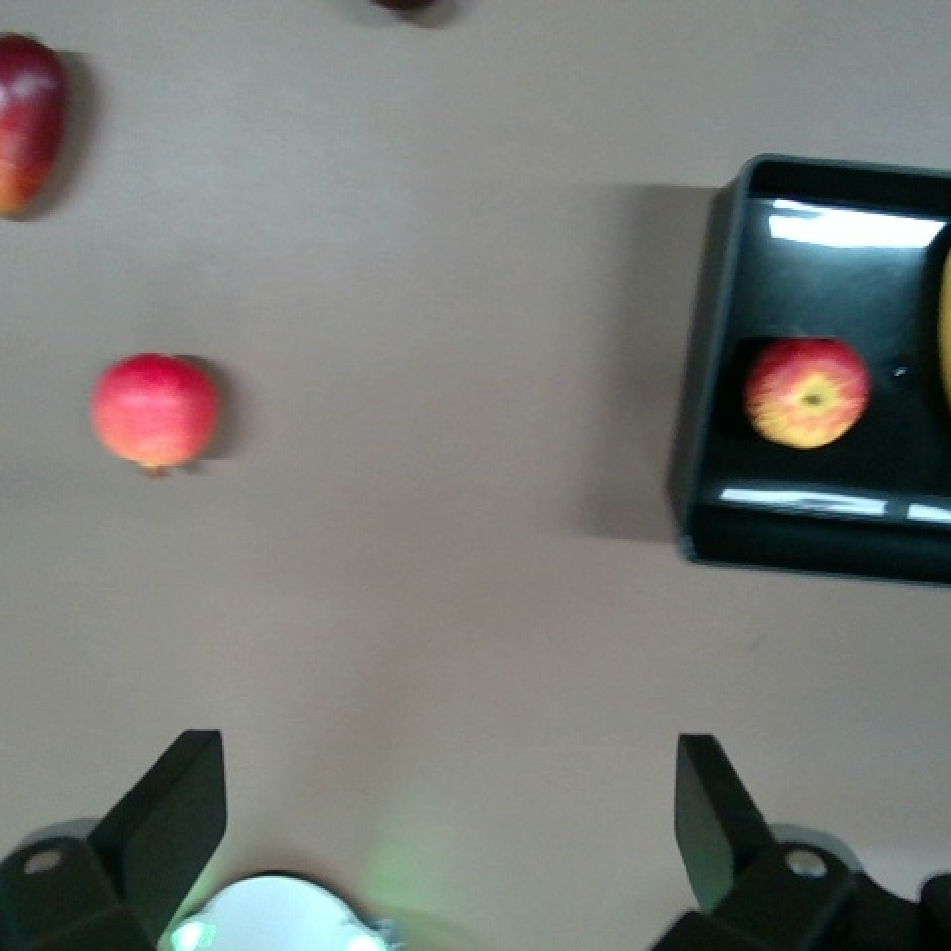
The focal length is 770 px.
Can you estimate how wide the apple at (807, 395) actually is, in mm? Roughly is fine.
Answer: 77
